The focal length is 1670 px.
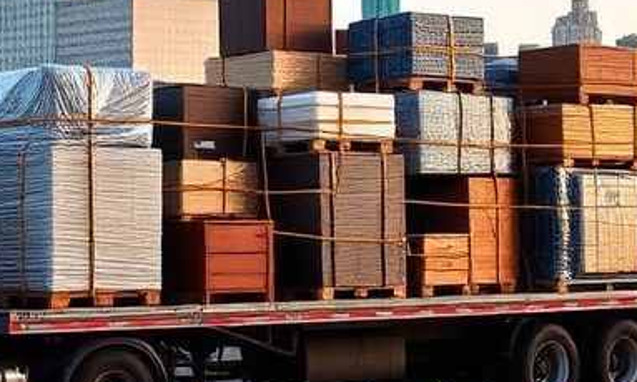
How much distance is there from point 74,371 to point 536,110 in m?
6.47

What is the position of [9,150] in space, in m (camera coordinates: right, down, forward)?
(-2.71, -0.35, 14.47)

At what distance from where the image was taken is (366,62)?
17.3 m

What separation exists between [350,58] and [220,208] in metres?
2.76

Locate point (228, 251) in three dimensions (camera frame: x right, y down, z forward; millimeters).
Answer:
(-818, 552, 15177)

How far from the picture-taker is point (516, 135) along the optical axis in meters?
18.2

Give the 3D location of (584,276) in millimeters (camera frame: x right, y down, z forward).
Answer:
(2853, 915, 18132)

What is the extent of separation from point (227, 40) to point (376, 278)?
3.06 m

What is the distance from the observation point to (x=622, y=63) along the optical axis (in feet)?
61.3

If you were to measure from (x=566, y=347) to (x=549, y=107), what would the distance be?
2597 millimetres

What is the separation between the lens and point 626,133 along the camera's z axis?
18526mm

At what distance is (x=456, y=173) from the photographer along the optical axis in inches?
681

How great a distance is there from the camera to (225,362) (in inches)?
636

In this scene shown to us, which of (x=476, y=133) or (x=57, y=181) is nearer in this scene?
(x=57, y=181)

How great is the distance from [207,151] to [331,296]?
1.83 metres

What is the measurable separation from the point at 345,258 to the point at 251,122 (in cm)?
163

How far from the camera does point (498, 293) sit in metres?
17.7

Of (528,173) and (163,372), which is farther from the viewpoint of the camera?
(528,173)

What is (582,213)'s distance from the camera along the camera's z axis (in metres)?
17.9

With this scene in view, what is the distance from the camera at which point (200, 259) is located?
15.1 m
